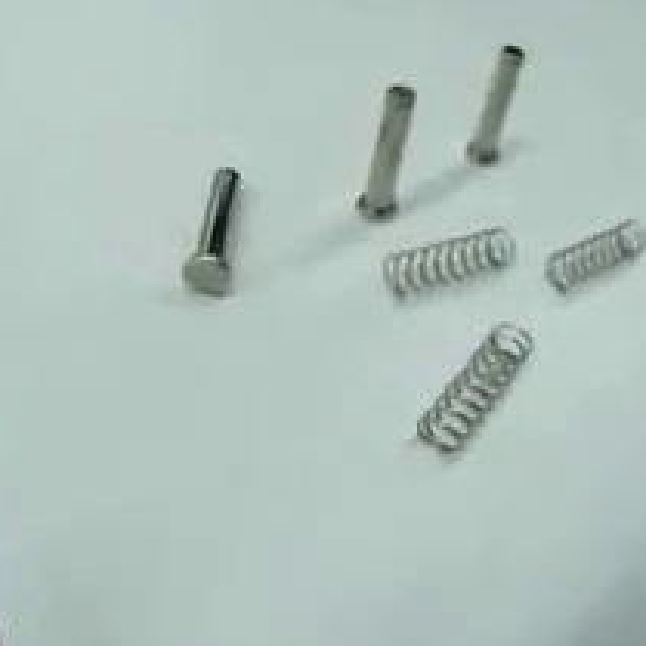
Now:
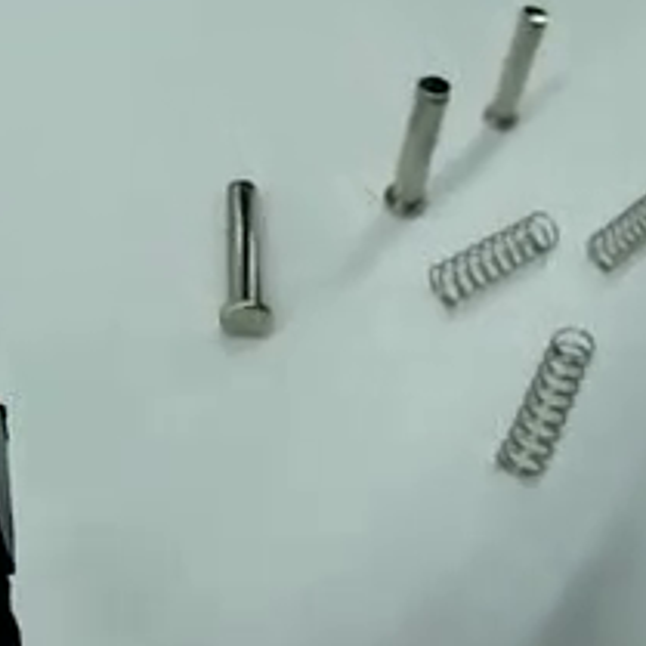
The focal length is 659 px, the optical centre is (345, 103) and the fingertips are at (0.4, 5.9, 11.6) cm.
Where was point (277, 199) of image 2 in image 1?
[258, 192]
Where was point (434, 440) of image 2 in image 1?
[361, 405]
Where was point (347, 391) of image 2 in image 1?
[288, 351]
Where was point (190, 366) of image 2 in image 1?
[145, 315]
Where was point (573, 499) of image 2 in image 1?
[493, 480]
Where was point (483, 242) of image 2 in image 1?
[441, 245]
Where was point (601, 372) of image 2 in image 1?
[539, 373]
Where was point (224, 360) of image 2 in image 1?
[178, 313]
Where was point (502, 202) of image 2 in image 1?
[467, 218]
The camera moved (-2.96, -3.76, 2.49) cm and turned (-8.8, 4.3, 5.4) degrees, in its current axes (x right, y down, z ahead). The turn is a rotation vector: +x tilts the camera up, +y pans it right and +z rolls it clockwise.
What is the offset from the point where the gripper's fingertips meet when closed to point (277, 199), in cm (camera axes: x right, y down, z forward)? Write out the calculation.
Same point in image 1: (258, 192)
Lens distortion: small
Corrected for the turn = (258, 192) rotated by (8.8, -4.3, -5.4) degrees = (212, 101)
Disparity in y = 101 - 199 = -98 px
Pixels from centre = 101 - 103 = -2 px
Depth = (focal length · move down - pixels from centre · move ahead) / disparity = (659 · (-3.76) - (-2) · 2.49) / (-98) = (-2477.84 - (-4.98)) / (-98) = -2472.86 / (-98) = 25.2 cm
Right of the camera = (x - centre x) · depth / focal length = (277 - 345) · 25.2 / 659 = -2.6 cm
Down from the camera = (y - centre y) · depth / focal length = (199 - 103) · 25.2 / 659 = 3.7 cm
From the fingertips = (right, down, depth) - fingertips = (-2.6, 3.7, 25.2) - (0.4, 5.9, 11.6) = (-3.0, -2.2, 13.6) cm
If I closed now, would that point be between the fingertips? no
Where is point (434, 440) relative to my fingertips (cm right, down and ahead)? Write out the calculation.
Same point in image 1: (361, 405)
Lens distortion: too large to triangulate
Depth ≈ 18.1 cm
Right of the camera ≈ 2.7 cm
Down from the camera ≈ 10.3 cm
From the fingertips = (right, down, depth) - fingertips = (2.7, 10.3, 18.1) - (0.4, 5.9, 11.6) = (2.3, 4.4, 6.5) cm
If I closed now, would that point be between the fingertips? no
